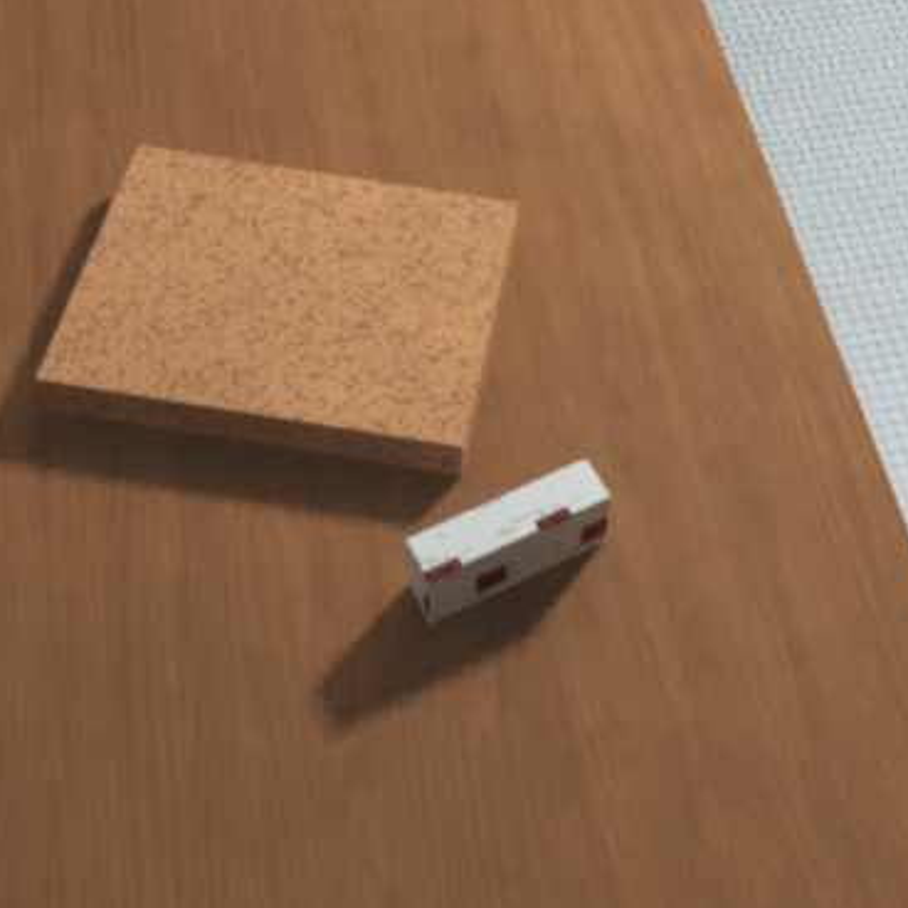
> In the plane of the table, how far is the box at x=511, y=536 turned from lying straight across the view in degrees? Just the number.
27
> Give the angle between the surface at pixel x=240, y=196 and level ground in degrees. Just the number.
0
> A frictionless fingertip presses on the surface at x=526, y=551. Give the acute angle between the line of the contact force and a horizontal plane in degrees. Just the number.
1
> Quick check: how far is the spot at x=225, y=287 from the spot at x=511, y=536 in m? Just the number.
0.208
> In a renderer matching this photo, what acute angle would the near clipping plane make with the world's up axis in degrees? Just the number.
59
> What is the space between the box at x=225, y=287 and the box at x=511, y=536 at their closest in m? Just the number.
0.040
